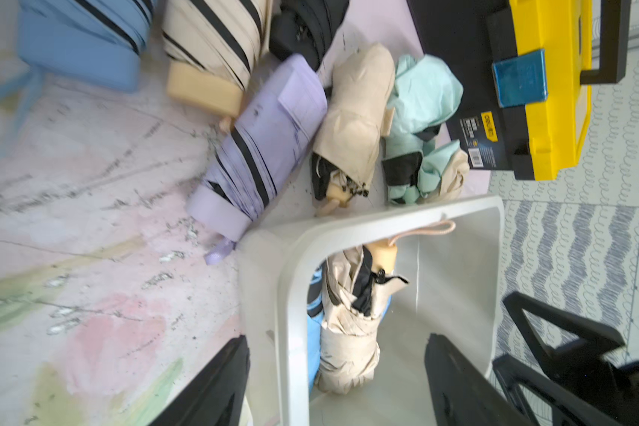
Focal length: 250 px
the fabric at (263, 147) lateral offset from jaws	Left by 62 mm.
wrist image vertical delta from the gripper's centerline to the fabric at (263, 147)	Up by 35 mm.
